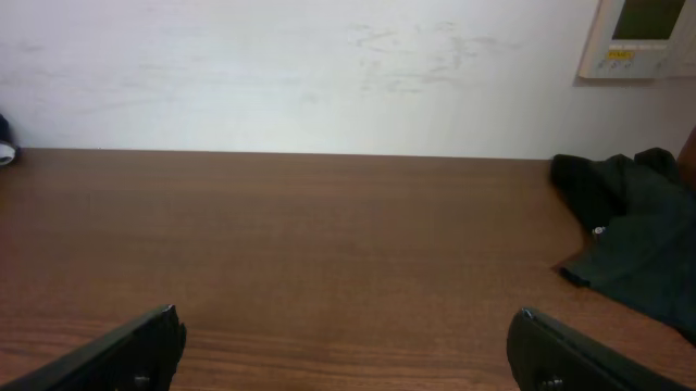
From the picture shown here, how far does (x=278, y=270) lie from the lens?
365 mm

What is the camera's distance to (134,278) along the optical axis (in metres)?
0.352

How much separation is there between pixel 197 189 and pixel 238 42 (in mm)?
236

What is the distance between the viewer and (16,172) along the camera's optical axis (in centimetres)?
55.6

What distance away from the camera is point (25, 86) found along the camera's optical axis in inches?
23.29

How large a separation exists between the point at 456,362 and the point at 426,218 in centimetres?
20.4

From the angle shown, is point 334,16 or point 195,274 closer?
point 195,274

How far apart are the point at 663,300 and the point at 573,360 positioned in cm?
35.8

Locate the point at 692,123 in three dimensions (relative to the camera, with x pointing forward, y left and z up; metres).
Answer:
(0.583, -0.578, 0.119)

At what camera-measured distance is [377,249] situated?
0.397m

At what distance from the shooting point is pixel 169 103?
59.7 centimetres

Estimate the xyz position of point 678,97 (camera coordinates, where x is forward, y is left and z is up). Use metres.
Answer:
(0.562, -0.535, 0.157)

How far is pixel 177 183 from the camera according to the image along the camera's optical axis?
0.532 metres

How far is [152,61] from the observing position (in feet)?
1.850

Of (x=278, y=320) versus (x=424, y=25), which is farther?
(x=424, y=25)

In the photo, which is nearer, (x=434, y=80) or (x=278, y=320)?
(x=278, y=320)

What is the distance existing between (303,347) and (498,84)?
494 mm

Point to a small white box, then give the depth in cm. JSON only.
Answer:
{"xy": [642, 38], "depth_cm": 51.3}
